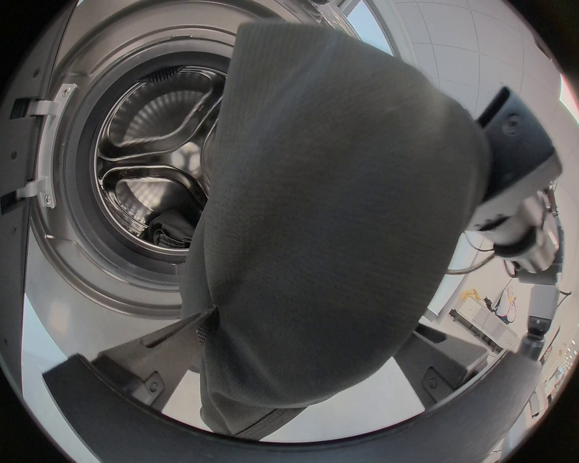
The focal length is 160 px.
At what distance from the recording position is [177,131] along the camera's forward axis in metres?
0.298

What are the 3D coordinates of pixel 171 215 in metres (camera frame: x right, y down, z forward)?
(-0.268, -0.035, 0.301)

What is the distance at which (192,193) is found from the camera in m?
0.401

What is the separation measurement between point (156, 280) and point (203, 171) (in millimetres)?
324

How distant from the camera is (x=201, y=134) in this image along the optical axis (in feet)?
1.099

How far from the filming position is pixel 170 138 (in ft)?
0.967

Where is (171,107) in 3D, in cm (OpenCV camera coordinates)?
(-30.2, -31.6, 27.4)

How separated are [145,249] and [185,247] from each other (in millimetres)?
76

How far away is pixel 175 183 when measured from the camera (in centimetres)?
36.1

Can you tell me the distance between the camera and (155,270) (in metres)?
0.175

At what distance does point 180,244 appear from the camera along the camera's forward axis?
25.8 centimetres

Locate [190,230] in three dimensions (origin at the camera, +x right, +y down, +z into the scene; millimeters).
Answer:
(-203, -1, 287)

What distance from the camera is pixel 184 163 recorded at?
1.143 feet

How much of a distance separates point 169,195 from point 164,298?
30.7 centimetres

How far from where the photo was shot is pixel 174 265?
214mm
